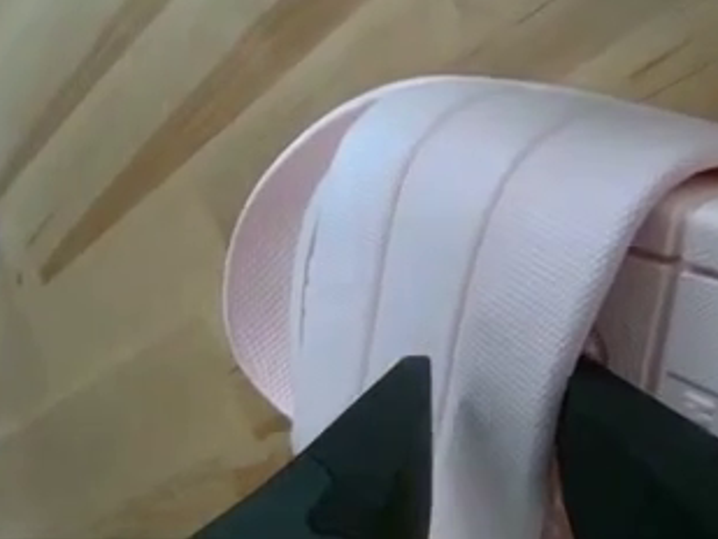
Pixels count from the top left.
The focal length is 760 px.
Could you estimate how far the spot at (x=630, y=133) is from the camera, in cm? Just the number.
10.9
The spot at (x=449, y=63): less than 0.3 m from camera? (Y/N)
Y
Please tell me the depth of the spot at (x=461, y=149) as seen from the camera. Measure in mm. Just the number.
128
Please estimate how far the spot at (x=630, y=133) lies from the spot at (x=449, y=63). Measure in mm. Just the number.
77
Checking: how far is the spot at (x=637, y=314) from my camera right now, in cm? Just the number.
10.5
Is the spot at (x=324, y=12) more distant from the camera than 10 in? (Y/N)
N
